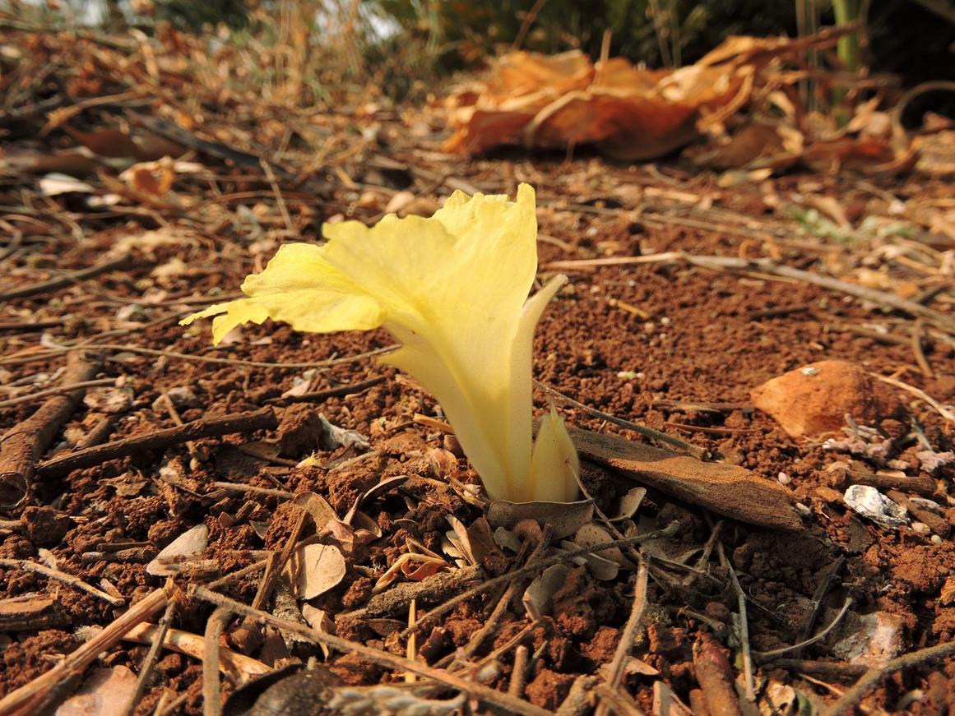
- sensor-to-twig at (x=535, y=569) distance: 149mm
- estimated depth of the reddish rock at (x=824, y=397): 185mm
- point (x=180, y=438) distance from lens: 179mm
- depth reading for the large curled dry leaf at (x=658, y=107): 362mm
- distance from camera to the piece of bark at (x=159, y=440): 178mm
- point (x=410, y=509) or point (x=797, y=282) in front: point (x=410, y=509)
